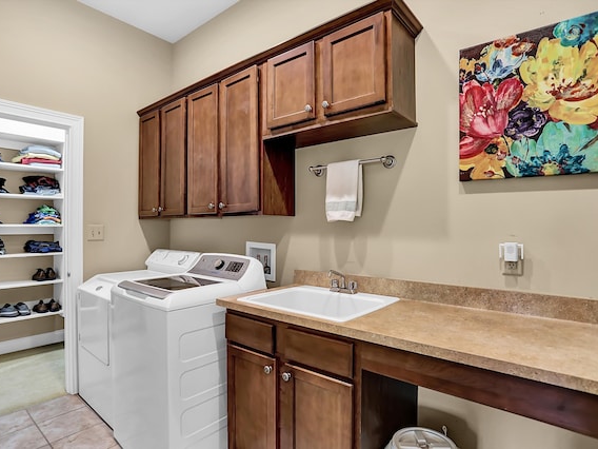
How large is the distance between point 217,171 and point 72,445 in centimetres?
180

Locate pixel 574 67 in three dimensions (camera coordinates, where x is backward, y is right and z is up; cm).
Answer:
(-137, 104, 59)

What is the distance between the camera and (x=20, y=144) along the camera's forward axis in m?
3.33

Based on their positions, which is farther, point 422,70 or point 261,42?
point 261,42

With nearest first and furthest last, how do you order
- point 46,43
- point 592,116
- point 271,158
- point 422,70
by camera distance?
point 592,116 < point 422,70 < point 271,158 < point 46,43

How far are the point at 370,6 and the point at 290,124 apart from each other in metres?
0.64

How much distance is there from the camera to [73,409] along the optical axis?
2337 mm

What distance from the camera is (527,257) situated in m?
1.48

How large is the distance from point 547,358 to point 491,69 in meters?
1.19

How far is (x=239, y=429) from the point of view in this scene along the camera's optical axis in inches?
66.0

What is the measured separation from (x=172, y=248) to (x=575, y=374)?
2.98 metres

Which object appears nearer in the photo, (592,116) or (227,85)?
(592,116)

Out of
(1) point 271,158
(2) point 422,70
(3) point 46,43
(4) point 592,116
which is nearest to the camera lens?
(4) point 592,116

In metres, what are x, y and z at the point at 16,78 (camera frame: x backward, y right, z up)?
(-2.33, -1.92, 0.99)

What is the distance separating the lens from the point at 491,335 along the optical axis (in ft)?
3.94

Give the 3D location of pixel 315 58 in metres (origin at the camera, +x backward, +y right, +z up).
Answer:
(-1.77, 0.08, 0.83)

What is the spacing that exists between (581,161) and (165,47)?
128 inches

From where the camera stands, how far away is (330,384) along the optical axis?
1340 millimetres

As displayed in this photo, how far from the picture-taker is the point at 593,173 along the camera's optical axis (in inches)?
53.1

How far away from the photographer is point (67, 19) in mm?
2572

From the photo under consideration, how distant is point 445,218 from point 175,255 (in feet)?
6.49

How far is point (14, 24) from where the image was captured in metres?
2.32

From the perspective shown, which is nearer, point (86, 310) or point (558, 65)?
point (558, 65)
